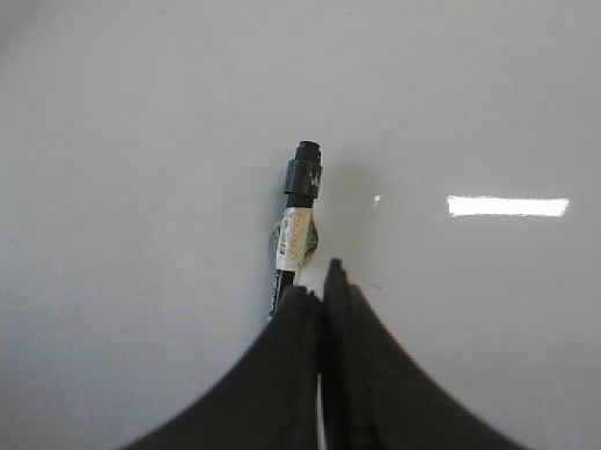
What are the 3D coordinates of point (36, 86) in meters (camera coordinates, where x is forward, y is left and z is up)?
(0.395, 0.180, 0.095)

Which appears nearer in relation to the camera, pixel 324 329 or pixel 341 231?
pixel 324 329

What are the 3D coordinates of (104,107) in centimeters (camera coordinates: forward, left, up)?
(39.0, 13.2, 8.0)

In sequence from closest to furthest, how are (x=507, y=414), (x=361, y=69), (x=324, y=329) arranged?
1. (x=324, y=329)
2. (x=507, y=414)
3. (x=361, y=69)

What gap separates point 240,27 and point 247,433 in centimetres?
35.9

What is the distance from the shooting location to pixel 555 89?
36.6cm

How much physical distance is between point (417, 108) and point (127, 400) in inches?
10.42

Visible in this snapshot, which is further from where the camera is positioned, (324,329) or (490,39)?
(490,39)

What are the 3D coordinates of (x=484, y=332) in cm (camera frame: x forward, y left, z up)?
(35.6, -11.5, -6.7)

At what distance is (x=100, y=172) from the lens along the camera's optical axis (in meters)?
0.386

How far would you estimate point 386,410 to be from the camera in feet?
0.247

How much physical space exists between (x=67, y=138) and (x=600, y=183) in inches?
13.85

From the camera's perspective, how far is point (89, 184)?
386 millimetres

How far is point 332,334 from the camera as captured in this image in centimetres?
10.8

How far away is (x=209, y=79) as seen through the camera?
1.266 feet

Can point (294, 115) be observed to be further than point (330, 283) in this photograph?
Yes

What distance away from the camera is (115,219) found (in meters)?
0.382

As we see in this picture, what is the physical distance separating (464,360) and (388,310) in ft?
0.182

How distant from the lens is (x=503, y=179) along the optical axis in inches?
14.31

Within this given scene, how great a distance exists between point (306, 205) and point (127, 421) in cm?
17.6

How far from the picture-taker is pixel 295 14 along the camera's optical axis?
385 mm

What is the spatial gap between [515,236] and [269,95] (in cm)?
18.7

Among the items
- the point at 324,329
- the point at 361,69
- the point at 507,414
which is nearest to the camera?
the point at 324,329
